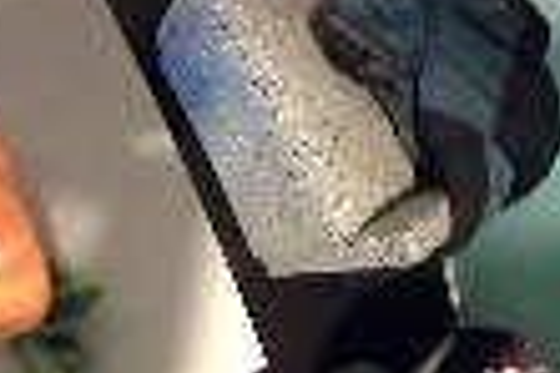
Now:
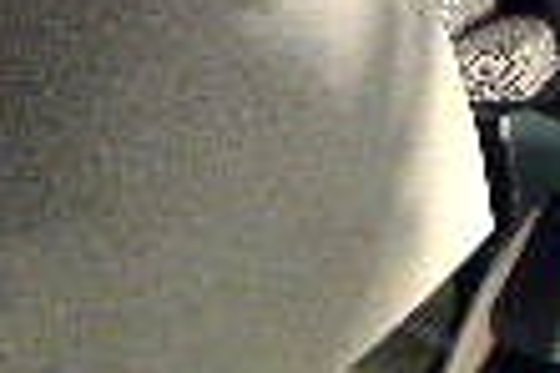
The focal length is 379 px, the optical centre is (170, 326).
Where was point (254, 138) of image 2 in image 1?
[171, 344]
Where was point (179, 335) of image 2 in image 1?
out of view
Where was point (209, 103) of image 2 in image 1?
[161, 337]
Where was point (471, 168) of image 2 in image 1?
[248, 346]
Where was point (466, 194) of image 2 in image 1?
[246, 354]
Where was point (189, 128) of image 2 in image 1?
[156, 343]
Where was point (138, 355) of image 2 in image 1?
out of view
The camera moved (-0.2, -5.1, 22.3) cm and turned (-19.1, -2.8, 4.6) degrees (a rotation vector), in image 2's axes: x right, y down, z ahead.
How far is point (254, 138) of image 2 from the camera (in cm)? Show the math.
Same point in image 1: (171, 344)
Lens distortion: too large to triangulate
Depth by eye: about 6.0 cm
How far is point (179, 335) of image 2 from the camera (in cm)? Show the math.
Same point in image 1: out of view, so can't triangulate
Depth by eye: about 6.8 cm
